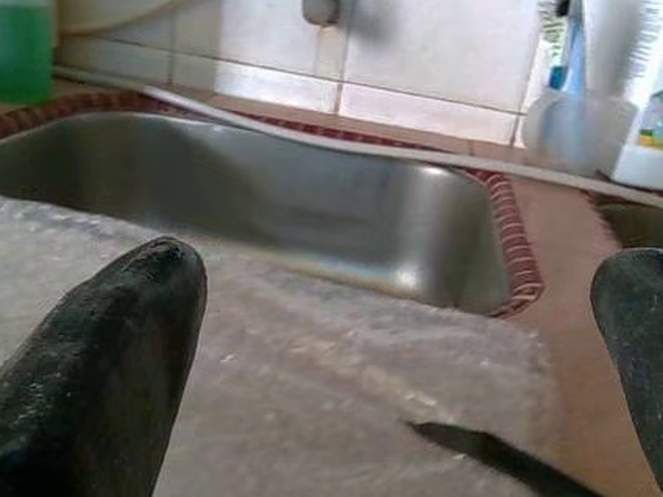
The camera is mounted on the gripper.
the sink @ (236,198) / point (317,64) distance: 17.2 centimetres
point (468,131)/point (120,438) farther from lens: point (468,131)
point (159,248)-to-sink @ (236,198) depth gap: 55.5 centimetres
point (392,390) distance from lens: 22.6 centimetres
